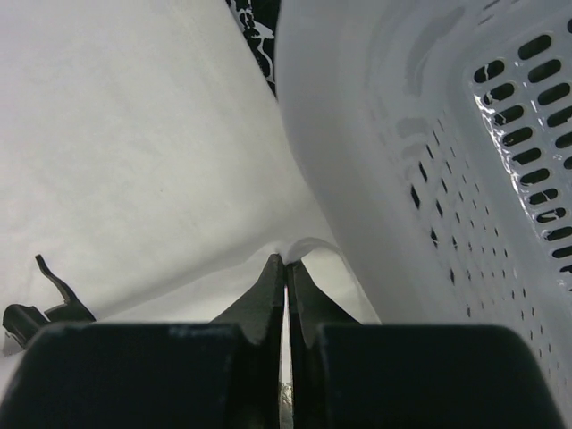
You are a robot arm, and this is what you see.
**Question:** What is the distance between the camera and the surface at (498,176)?
**Answer:** 14.8 cm

**Question:** Please estimate how far the surface at (11,250) lies from the surface at (120,105).
**Answer:** 15.2 cm

**Question:** Can you tell how far the surface at (522,248) is from the camera?
**Answer:** 15.6 cm

